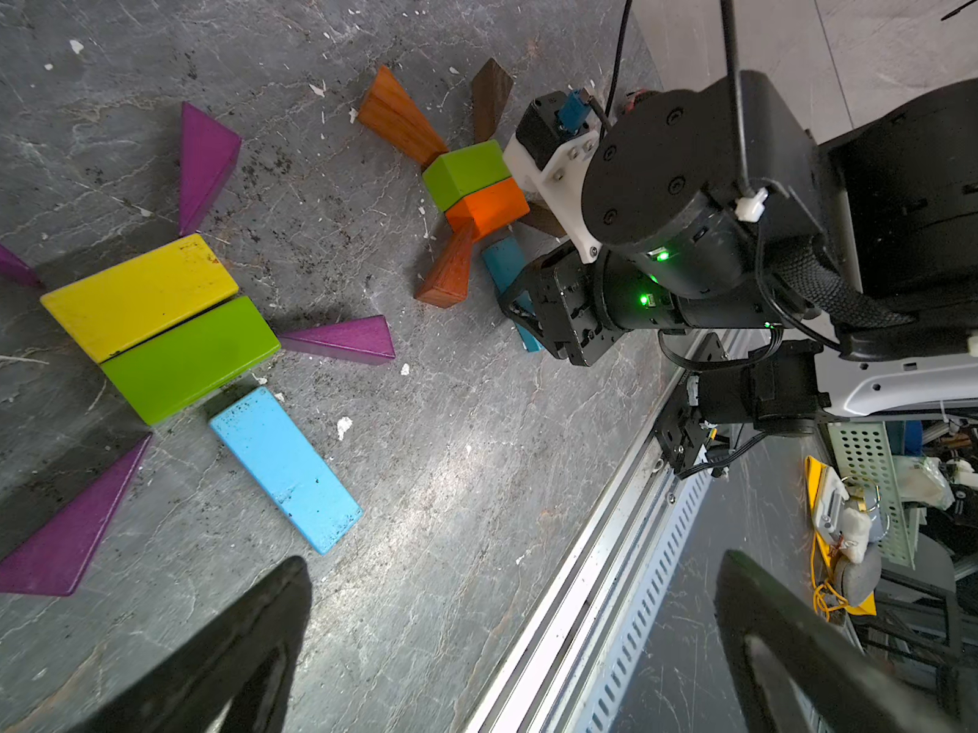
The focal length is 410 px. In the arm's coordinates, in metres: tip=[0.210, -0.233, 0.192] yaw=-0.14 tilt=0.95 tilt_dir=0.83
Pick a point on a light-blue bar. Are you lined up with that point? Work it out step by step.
Light-blue bar: at (286, 469)
Where the gripper would land if lowered vertically: (325, 521)
Error right in the picture ≈ -0.023 m
Error up in the picture ≈ 0.025 m
Picture right, in the arm's axes = (cos(yaw), sin(yaw)) = (cos(-0.14), sin(-0.14)) = (0.990, -0.140)
Picture up, in the arm's axes = (-sin(yaw), cos(yaw)) = (0.140, 0.990)
Move = error right × picture right + error up × picture up = -0.023 × (0.990, -0.140) + 0.025 × (0.140, 0.990) = (-0.019, 0.028) m
Goal = tip + move = (0.210, -0.233) + (-0.019, 0.028) = (0.191, -0.205) m
Length of the move = √((-0.019)² + 0.028²) = 0.034 m
Lined up (within 0.02 m)? 0.034 ≥ 0.02, so no
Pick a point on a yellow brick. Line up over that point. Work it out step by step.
Yellow brick: at (139, 295)
Where the gripper would land if lowered vertically: (325, 521)
Error right in the picture ≈ -0.091 m
Error up in the picture ≈ 0.092 m
Picture right, in the arm's axes = (cos(yaw), sin(yaw)) = (cos(-0.14), sin(-0.14)) = (0.990, -0.140)
Picture up, in the arm's axes = (-sin(yaw), cos(yaw)) = (0.140, 0.990)
Move = error right × picture right + error up × picture up = -0.091 × (0.990, -0.140) + 0.092 × (0.140, 0.990) = (-0.077, 0.104) m
Goal = tip + move = (0.210, -0.233) + (-0.077, 0.104) = (0.133, -0.129) m
Length of the move = √((-0.077)² + 0.104²) = 0.129 m
Lined up before moving (within 0.02 m)? 0.129 ≥ 0.02, so no
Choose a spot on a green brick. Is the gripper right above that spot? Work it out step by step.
Green brick: at (189, 357)
Where the gripper would land if lowered vertically: (325, 521)
Error right in the picture ≈ -0.070 m
Error up in the picture ≈ 0.070 m
Picture right, in the arm's axes = (cos(yaw), sin(yaw)) = (cos(-0.14), sin(-0.14)) = (0.990, -0.140)
Picture up, in the arm's axes = (-sin(yaw), cos(yaw)) = (0.140, 0.990)
Move = error right × picture right + error up × picture up = -0.070 × (0.990, -0.140) + 0.070 × (0.140, 0.990) = (-0.059, 0.079) m
Goal = tip + move = (0.210, -0.233) + (-0.059, 0.079) = (0.151, -0.154) m
Length of the move = √((-0.059)² + 0.079²) = 0.099 m
Lined up (within 0.02 m)? 0.099 ≥ 0.02, so no
